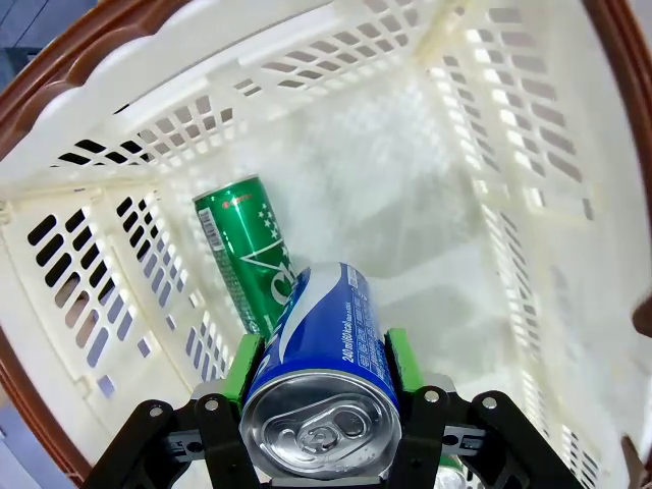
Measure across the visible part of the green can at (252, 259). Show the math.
True span ≈ 4.8 cm
Edge pixels: (221, 273), (284, 247)
Span in the image = sqrt((284 - 221)^2 + (273 - 247)^2) = 68 px
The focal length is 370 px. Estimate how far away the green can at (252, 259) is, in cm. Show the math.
Depth = focal length * true span / span in the image = 370 * 4.8 / 68 = 26.1 cm
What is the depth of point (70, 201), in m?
0.18
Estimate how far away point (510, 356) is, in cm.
30.2
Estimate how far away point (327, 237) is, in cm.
28.8
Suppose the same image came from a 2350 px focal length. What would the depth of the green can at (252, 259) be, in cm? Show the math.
Depth = focal length * true span / span in the image = 2350 * 4.8 / 68 = 165.9 cm
